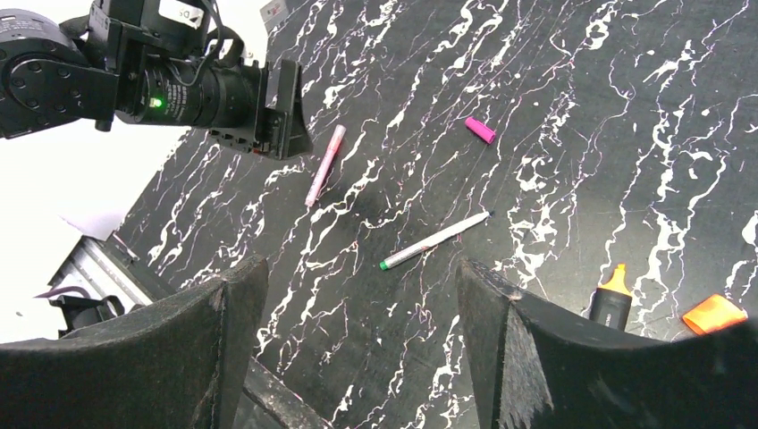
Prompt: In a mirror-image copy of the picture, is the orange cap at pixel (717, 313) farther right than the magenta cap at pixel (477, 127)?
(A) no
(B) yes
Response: (A)

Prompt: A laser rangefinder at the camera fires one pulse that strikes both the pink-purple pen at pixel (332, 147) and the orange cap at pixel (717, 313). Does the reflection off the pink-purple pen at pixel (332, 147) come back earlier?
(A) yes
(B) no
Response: (B)

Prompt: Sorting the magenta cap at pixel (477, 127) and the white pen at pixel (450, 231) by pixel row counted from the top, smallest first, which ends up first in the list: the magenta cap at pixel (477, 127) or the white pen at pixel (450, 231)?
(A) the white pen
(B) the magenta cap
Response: (B)

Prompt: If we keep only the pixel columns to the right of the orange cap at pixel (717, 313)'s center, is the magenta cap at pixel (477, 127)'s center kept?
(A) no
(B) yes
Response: (A)

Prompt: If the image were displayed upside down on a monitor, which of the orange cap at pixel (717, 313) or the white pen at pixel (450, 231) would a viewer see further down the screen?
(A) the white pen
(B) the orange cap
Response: (A)

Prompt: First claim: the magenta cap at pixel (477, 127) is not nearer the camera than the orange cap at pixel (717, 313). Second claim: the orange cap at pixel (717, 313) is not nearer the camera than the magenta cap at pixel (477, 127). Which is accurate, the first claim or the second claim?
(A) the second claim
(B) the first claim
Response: (B)

